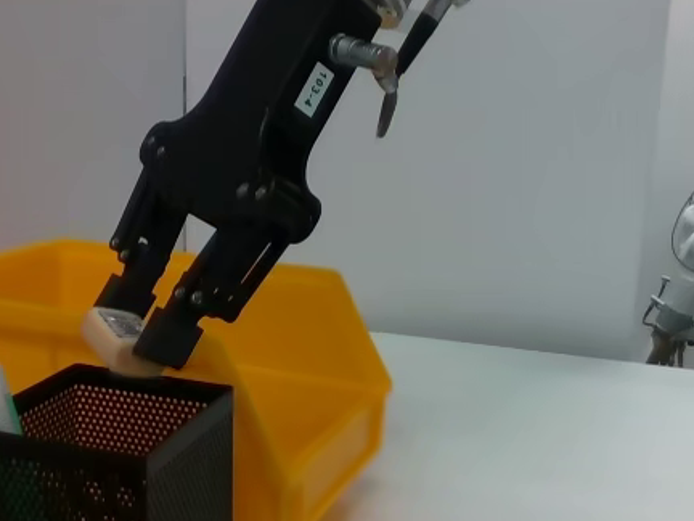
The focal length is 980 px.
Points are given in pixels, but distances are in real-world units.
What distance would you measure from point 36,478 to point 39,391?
0.181ft

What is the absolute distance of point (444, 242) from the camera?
2.793ft

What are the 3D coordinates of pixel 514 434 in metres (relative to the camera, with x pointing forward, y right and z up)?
(0.633, 0.109, -0.113)

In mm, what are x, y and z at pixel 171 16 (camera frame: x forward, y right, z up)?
(841, -149, 207)

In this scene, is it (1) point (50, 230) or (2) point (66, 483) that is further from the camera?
(1) point (50, 230)

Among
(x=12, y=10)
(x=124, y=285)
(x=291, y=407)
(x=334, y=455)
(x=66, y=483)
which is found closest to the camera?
(x=66, y=483)

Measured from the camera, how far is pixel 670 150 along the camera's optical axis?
252.9 cm

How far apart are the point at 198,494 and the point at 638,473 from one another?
321mm

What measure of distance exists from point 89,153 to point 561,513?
427 millimetres

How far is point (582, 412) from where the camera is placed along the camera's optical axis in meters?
0.676

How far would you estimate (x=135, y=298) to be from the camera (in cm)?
37.8

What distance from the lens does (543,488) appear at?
0.556 meters

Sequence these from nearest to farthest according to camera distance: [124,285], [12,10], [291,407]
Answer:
1. [124,285]
2. [291,407]
3. [12,10]

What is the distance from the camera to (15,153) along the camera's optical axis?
25.36 inches

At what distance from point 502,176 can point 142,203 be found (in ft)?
1.668

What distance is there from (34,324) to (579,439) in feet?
1.163

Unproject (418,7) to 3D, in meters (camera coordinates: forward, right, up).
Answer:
(0.819, 0.059, 0.209)

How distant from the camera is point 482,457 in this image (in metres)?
0.594

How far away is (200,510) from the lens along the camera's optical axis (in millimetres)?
360

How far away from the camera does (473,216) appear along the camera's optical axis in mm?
842

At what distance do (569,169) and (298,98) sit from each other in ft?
1.721

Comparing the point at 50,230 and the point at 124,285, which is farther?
the point at 50,230

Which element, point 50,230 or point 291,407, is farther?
point 50,230
